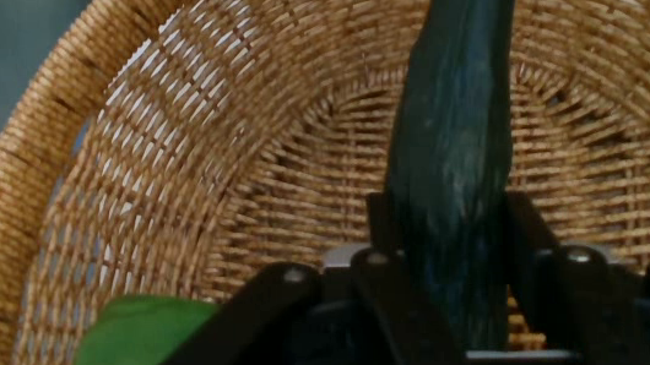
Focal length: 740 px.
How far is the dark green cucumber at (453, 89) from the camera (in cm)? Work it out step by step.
Physical span ≈ 2.5 cm
Endpoints: (403, 88), (509, 92)
Span in pixels = √((509 - 403)² + (92 - 88)²) = 106 px
Depth = focal length × physical span / span in pixels = 740 × 2.5 / 106 = 17.5 cm
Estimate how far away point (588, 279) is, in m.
0.125
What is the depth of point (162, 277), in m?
0.261
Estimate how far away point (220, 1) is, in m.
0.252
